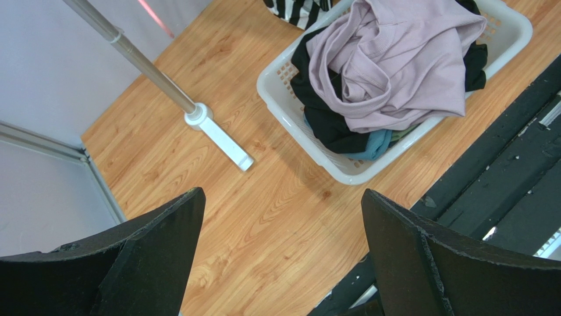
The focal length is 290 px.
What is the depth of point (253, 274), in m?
0.507
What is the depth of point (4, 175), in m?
0.549
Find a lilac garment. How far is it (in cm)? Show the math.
Position in the image: (394, 46)
Opposite edges: (310, 66), (464, 66)
Size in the image = 464 − 310 = 154 px
True size ≈ 20.9 cm
Depth = focal length × true size ÷ size in the image = 290 × 20.9 ÷ 154 = 39.4 cm
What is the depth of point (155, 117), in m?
0.694
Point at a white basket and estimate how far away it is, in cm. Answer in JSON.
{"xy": [507, 34], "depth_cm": 40.7}
